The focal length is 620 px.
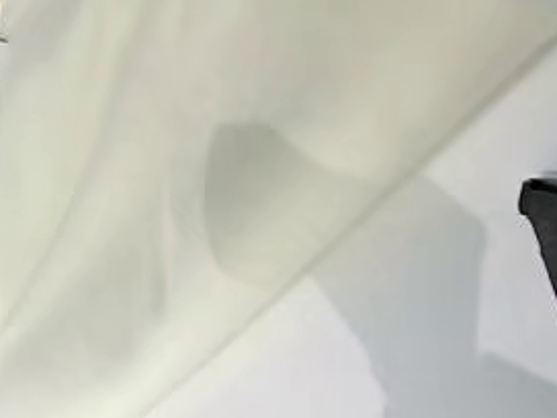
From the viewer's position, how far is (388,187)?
0.128 m

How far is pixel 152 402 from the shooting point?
0.178 metres

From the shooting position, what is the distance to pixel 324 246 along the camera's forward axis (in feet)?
0.452

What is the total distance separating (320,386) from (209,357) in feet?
0.125

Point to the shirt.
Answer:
(232, 62)

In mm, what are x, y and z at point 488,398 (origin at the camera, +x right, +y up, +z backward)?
(36, -32, -107)

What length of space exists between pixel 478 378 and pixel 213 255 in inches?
2.88

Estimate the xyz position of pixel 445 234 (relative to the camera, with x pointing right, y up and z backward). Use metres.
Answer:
(0.032, -0.005, -0.118)

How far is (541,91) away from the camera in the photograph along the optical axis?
0.351ft

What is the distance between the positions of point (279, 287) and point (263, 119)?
0.041m

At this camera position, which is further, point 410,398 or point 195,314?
point 195,314

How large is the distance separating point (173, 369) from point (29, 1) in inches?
8.24

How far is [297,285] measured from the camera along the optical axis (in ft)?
0.468

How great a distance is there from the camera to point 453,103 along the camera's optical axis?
0.117 meters

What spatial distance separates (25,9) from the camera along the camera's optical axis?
29.4 cm

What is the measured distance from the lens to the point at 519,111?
11.0cm
